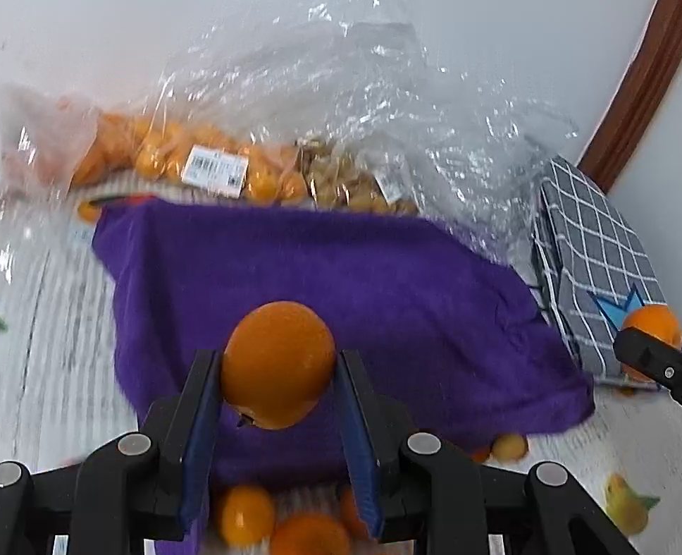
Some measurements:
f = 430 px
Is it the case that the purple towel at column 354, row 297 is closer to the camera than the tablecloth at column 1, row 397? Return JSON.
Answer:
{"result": false}
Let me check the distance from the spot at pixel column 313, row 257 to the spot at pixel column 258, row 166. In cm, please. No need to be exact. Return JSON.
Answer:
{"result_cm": 10}
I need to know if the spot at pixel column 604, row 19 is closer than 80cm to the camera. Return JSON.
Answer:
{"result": true}
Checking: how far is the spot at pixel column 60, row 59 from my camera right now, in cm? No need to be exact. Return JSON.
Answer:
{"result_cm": 33}
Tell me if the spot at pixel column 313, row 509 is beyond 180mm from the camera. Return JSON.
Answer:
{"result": true}
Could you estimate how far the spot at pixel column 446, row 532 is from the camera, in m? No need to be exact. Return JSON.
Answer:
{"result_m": 0.06}
